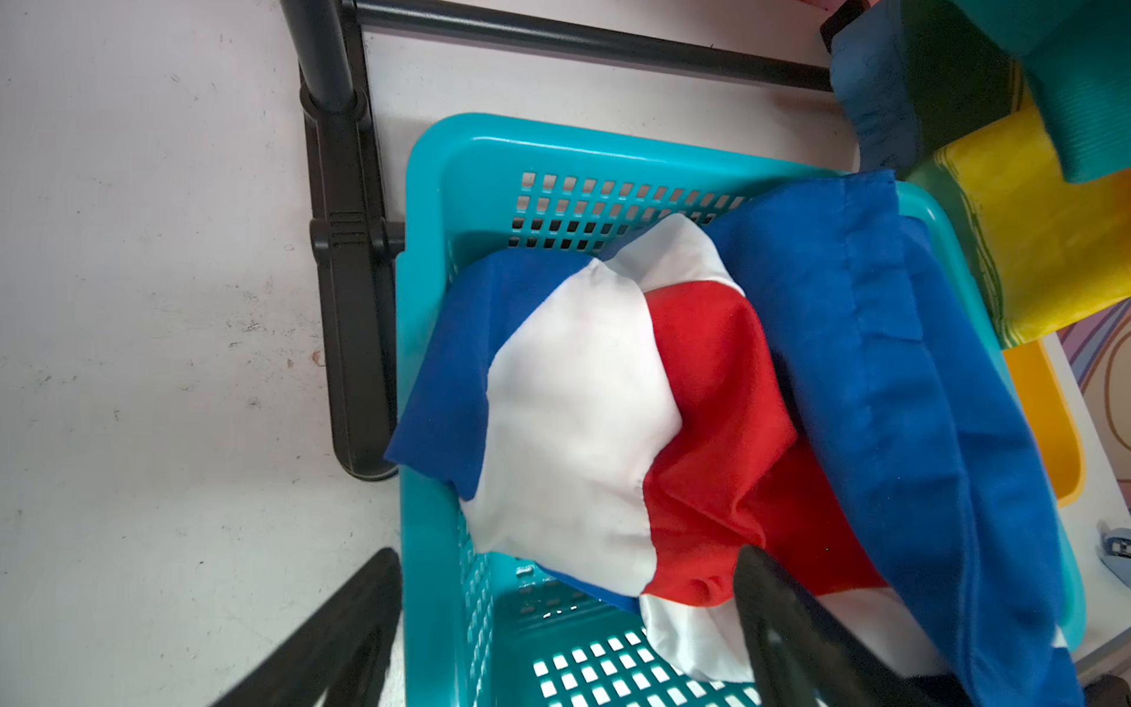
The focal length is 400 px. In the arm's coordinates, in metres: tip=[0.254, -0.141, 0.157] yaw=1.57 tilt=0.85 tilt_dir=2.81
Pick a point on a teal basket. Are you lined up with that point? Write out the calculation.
Teal basket: at (508, 639)
Going straight down, the gripper lands at: (518, 545)
Gap right in the picture ≈ 0.019 m, after correcting for the viewing angle (in raw pixels, the point is left of the landing spot)
Gap up in the picture ≈ -0.054 m
Picture right, in the arm's axes = (cos(yaw), sin(yaw)) = (cos(1.57), sin(1.57)) = (0.001, 1.000)
Picture up, in the arm's axes = (-sin(yaw), cos(yaw)) = (-1.000, 0.001)
Move = gap right · picture right + gap up · picture up = 0.019 · (0.001, 1.000) + (-0.054) · (-1.000, 0.001) = (0.054, 0.019) m
Target = tip + move = (0.254, -0.141) + (0.054, 0.019) = (0.308, -0.122) m
Length of the move = √(0.054² + 0.019²) = 0.057 m
Lined up (within 0.02 m)? 0.057 ≥ 0.02, so no
